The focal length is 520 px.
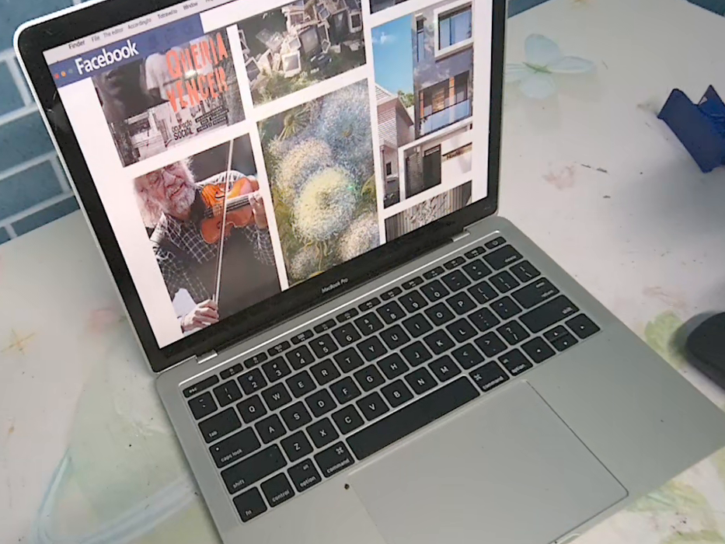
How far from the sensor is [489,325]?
400 millimetres

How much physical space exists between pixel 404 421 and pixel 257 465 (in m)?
0.099

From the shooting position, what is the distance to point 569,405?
14.29 inches

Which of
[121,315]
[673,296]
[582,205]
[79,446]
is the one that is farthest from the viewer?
[582,205]

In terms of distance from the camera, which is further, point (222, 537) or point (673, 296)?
point (673, 296)

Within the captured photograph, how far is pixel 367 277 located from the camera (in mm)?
419

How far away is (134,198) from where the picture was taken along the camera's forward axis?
300 mm

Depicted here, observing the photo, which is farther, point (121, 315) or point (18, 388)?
point (121, 315)

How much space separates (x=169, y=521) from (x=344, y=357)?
157 millimetres

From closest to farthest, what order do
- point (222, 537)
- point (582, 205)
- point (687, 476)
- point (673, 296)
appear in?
point (222, 537), point (687, 476), point (673, 296), point (582, 205)

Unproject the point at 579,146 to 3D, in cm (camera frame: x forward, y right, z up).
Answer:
(54.4, 18.5, 9.8)

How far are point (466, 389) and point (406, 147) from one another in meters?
0.160

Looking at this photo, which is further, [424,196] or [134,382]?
[424,196]

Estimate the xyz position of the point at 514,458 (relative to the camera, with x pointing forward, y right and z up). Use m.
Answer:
(0.335, 0.090, -0.109)

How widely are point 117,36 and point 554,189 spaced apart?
371mm

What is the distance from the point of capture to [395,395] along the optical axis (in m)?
0.355

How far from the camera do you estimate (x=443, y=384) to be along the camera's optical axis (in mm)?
365

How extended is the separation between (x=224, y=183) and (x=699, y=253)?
0.365m

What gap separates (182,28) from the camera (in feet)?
0.942

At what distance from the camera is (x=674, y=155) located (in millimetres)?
544

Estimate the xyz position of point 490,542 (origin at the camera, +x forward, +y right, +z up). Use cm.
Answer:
(30.1, 7.2, -14.5)

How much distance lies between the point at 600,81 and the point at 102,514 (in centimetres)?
59.3

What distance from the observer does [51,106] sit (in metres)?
0.262
